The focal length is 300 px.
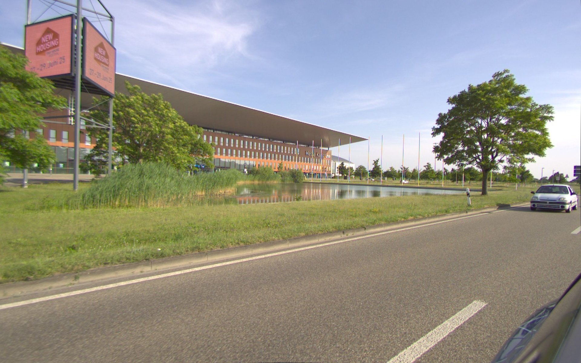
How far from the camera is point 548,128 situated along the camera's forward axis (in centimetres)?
2845

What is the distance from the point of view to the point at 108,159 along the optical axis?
3221 cm

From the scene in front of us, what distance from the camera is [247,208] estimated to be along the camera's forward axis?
586 inches

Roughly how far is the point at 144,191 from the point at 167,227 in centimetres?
594

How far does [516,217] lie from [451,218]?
2.95 metres

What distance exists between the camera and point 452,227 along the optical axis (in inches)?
379

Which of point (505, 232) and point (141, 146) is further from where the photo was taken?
point (141, 146)

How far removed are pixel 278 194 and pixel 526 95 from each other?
27504 millimetres

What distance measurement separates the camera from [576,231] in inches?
352

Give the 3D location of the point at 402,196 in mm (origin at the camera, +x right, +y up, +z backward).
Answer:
(10243, -1537, -26591)

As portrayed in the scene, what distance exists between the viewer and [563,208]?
1628cm

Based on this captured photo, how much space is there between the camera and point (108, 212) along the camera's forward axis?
40.7 ft

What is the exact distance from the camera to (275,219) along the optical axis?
482 inches

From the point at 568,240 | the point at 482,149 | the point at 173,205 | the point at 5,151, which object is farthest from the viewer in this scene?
the point at 482,149

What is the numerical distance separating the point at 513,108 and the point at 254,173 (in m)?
55.9

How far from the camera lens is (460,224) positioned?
10.3 m

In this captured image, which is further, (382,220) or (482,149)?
(482,149)

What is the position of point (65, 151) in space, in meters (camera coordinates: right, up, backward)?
(-57.14, 6.67, -77.63)

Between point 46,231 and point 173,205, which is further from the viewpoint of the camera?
point 173,205

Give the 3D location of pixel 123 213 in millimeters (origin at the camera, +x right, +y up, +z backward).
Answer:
(-6606, -1399, -12205)

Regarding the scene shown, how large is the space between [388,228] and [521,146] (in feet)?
101

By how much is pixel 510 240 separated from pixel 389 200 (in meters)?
14.5

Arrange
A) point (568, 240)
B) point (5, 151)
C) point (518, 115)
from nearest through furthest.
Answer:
point (568, 240) < point (5, 151) < point (518, 115)
